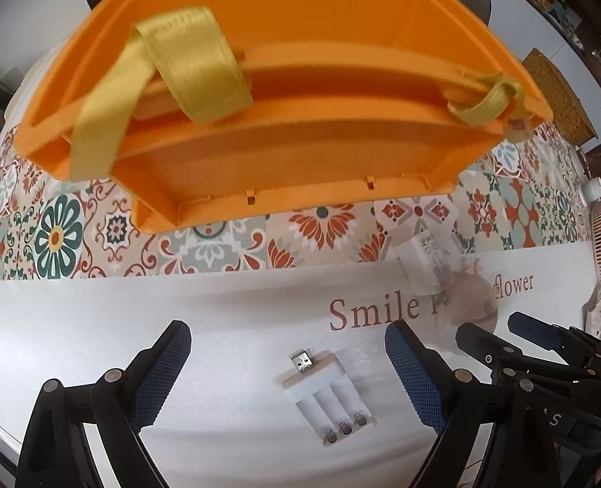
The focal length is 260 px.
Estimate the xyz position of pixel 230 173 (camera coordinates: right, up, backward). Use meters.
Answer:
(-0.044, 0.045, -0.151)

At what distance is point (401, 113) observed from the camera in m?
0.10

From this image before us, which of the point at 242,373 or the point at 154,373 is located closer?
the point at 154,373

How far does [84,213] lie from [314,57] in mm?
252

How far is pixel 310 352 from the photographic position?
18.3 centimetres

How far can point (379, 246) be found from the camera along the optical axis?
0.20 m

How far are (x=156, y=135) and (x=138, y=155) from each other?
3.3 cm

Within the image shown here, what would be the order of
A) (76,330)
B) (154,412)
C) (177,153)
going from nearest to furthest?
(154,412) → (177,153) → (76,330)

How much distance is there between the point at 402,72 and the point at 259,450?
0.843 ft

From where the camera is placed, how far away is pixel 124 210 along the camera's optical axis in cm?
19.0

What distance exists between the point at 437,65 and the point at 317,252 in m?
0.15

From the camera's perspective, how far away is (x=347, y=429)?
0.538ft

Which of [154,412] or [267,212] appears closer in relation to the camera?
[154,412]

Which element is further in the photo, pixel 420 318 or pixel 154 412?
pixel 420 318

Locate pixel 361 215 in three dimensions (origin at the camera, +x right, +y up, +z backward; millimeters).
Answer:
(51, 24, -210)

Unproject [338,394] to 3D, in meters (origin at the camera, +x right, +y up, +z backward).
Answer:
(0.031, -0.116, -0.171)

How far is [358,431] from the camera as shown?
0.16 meters

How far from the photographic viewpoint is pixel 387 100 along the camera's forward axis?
9.3 centimetres

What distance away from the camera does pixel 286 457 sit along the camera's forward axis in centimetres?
16.0

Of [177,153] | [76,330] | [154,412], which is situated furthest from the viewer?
[76,330]

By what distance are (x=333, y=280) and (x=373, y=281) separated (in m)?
0.03

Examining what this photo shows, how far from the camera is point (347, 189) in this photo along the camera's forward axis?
194 millimetres

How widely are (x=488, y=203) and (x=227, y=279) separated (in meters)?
0.28
